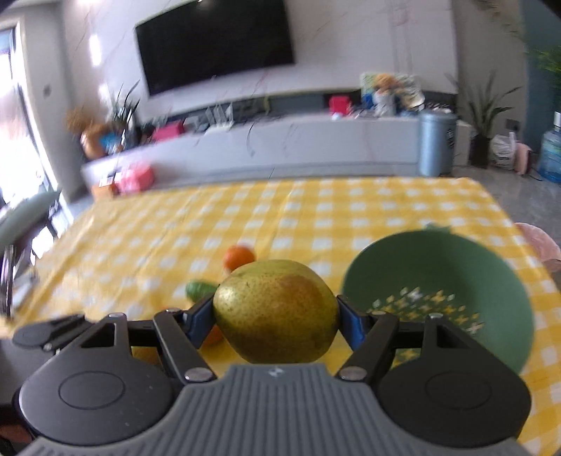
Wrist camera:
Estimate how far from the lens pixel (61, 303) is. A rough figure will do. 0.4 m.
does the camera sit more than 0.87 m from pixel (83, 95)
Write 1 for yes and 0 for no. 1
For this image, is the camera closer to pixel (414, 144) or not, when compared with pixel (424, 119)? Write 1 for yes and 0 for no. 0
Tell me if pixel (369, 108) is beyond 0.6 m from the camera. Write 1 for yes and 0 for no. 1
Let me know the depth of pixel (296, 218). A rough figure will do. 0.5 m.
